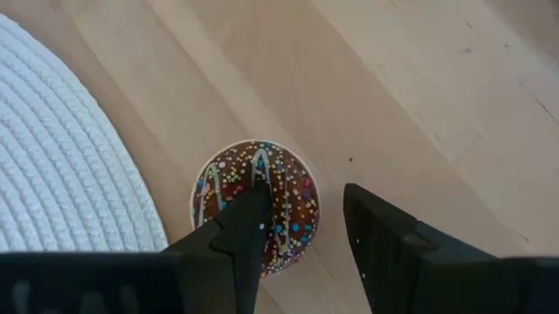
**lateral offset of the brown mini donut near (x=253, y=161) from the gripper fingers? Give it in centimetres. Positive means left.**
+2.0

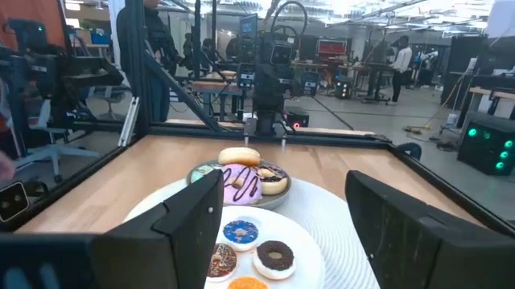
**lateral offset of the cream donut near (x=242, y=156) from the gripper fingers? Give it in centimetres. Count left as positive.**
+3.8

